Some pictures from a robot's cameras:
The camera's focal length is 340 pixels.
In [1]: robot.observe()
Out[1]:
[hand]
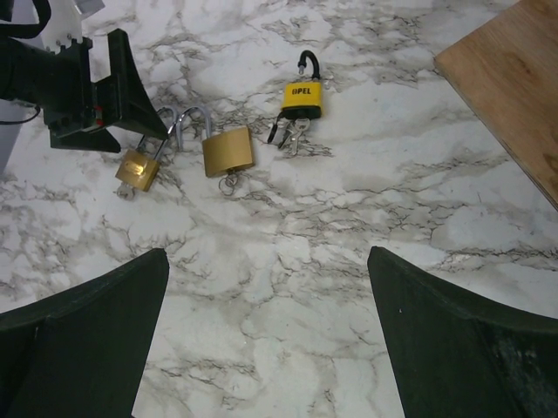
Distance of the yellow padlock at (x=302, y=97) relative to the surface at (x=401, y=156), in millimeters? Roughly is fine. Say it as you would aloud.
one hundred thirty millimetres
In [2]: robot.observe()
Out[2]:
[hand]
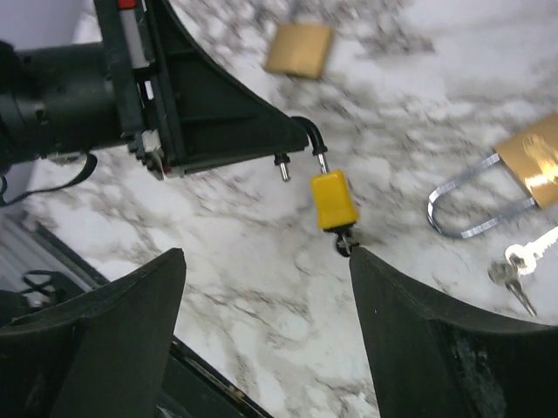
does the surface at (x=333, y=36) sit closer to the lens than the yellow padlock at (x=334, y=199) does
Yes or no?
no
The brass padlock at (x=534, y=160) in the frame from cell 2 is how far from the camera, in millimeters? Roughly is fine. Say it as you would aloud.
two hundred forty-five millimetres
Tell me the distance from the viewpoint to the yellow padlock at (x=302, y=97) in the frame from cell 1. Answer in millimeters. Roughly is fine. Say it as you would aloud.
three hundred ninety-seven millimetres
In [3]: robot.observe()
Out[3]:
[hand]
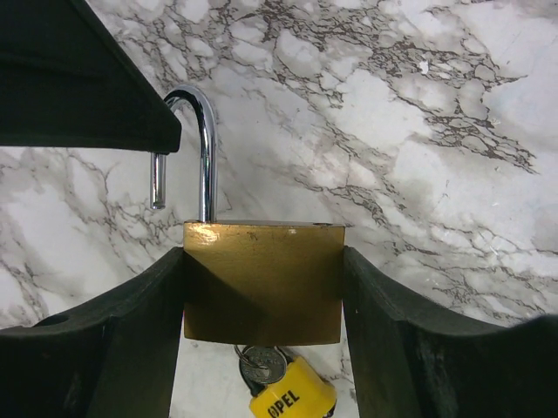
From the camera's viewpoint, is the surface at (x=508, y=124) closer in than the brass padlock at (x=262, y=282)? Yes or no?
no
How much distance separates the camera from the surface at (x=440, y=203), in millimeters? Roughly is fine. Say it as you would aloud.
two hundred fourteen millimetres
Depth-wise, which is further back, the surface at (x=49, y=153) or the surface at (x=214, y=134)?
the surface at (x=49, y=153)
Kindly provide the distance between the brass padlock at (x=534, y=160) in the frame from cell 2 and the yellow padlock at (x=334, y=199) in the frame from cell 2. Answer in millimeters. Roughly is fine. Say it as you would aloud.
one hundred fifty-one millimetres
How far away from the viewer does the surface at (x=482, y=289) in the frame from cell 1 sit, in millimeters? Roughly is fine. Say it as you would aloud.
three hundred thirty millimetres
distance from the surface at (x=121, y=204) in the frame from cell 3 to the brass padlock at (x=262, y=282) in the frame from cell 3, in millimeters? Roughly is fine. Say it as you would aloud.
one hundred eighty-one millimetres
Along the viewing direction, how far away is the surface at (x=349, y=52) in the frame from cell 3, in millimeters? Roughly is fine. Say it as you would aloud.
two hundred twenty-eight millimetres
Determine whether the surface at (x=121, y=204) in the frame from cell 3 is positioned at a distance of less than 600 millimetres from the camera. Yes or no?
yes
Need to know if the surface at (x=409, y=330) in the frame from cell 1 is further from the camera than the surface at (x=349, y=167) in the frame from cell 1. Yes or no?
no
